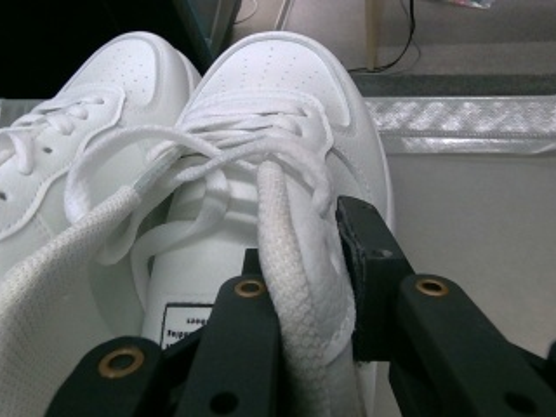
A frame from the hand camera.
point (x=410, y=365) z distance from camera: 0.067m.
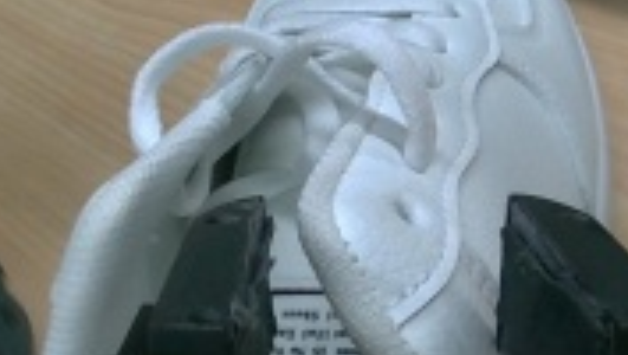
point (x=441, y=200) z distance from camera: 0.120m.
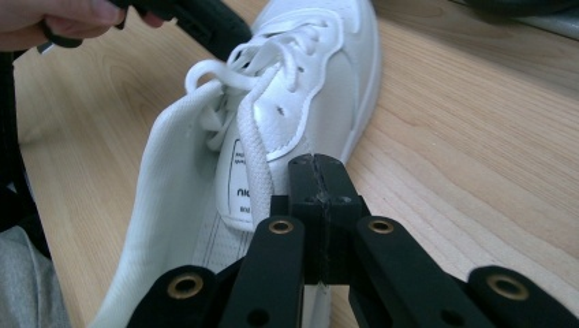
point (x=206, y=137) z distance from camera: 0.151m.
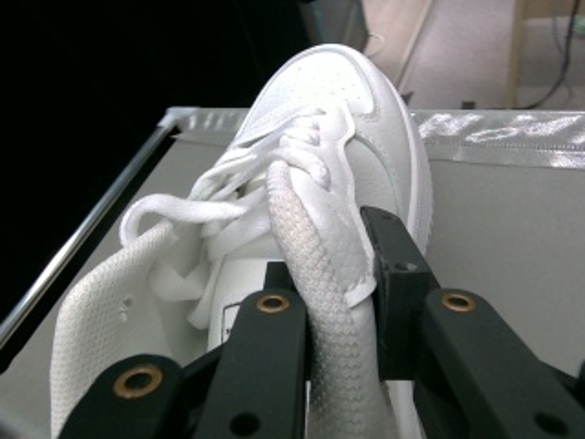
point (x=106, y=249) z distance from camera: 0.305m.
